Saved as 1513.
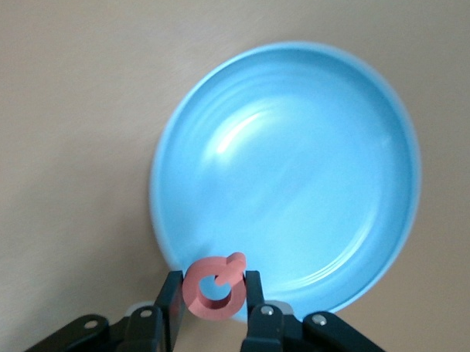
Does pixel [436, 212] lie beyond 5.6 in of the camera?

yes

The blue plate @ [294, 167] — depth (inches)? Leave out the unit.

9.0

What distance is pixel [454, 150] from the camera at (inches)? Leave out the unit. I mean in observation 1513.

10.4

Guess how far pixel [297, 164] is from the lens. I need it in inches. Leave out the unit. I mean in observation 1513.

9.0

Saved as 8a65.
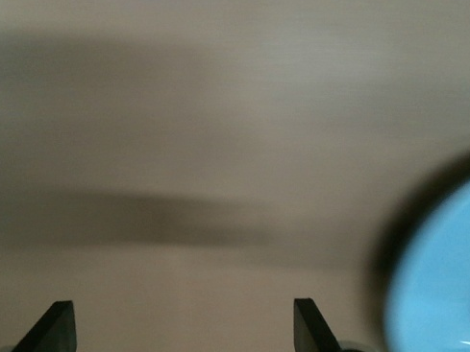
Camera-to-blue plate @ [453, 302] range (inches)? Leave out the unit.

10.8

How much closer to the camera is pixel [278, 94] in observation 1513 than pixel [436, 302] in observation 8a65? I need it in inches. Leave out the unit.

2.0

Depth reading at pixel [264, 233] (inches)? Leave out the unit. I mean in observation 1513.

9.0

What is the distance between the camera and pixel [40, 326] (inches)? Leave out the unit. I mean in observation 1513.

8.0

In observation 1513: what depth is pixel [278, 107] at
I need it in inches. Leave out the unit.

8.7

